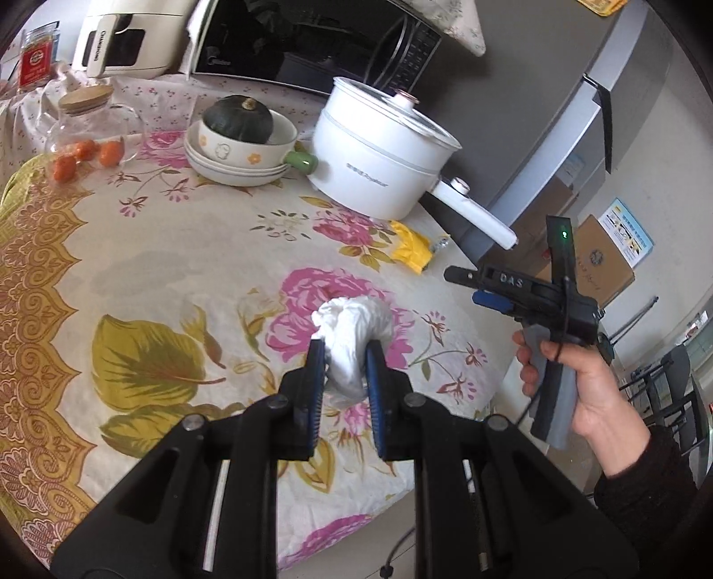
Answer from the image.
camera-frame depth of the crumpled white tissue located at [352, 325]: 110mm.
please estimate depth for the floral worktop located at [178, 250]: 247mm.
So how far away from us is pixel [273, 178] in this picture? 360mm.
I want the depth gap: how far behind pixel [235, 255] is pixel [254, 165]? 49mm.
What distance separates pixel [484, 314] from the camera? 409mm.
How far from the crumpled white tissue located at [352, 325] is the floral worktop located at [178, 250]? 229mm.
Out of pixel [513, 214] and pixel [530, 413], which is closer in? Pixel [530, 413].
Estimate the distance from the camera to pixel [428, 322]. 336mm.
